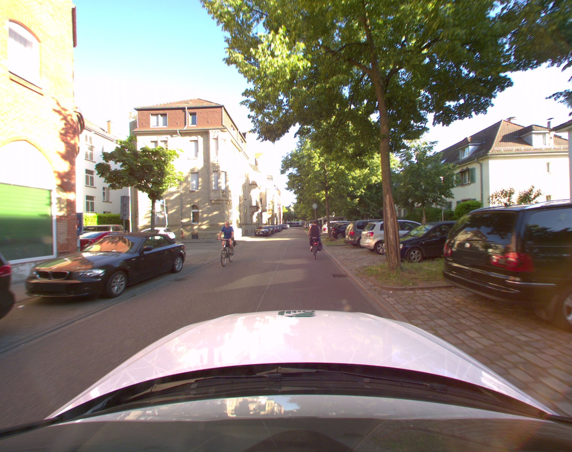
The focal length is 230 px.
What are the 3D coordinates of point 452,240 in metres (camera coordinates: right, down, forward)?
(3.04, 0.26, 4.07)

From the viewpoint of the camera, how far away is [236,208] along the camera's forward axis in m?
30.5

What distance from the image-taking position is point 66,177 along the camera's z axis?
8.10 metres

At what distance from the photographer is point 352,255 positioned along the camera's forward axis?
10549mm

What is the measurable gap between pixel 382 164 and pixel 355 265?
11.9 feet

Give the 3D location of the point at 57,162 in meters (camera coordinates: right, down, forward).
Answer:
(-7.61, -2.10, 7.84)

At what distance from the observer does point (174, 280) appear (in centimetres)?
714

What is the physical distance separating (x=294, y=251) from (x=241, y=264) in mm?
4157

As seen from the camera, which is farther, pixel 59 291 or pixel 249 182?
pixel 249 182

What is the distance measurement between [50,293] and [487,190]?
85.9 ft

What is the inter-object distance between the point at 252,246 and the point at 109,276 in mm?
11461

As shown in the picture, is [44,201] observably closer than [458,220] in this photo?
No

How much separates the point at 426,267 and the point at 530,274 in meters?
3.55

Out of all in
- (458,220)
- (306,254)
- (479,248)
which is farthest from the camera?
(306,254)

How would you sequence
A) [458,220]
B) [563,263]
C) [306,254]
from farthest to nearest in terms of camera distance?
[306,254], [458,220], [563,263]

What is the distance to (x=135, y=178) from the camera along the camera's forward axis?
13329mm

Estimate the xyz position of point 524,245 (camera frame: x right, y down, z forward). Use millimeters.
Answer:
(3240, 260, 2991)

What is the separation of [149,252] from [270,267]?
372cm

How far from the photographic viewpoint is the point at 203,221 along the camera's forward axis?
25.3 meters

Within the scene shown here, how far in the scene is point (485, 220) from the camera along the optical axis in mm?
3580

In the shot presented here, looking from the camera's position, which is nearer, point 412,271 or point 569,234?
point 569,234

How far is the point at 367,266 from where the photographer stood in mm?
7160

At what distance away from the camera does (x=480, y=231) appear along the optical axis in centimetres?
352
